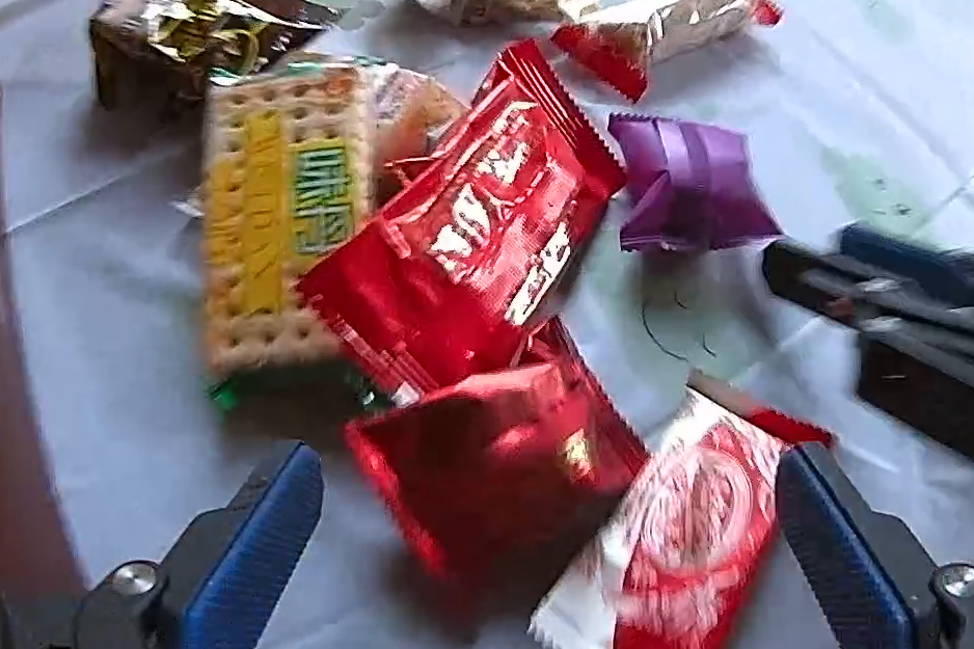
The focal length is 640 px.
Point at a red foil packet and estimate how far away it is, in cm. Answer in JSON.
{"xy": [497, 464], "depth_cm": 15.4}
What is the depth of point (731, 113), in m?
0.275
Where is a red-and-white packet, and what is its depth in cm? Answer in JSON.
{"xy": [664, 568], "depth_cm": 14.9}
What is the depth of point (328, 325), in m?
0.164
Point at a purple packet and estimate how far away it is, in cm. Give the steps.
Location: (690, 189)
Edges: (688, 121), (703, 253)
Span in the image = √((703 - 688)² + (253 - 121)²) = 133 px
True span ≈ 4.5 cm
Depth = focal length · true span / span in the image = 640 · 4.5 / 133 = 21.7 cm
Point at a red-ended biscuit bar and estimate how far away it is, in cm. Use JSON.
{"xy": [674, 28], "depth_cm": 27.4}
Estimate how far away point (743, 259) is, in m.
0.230
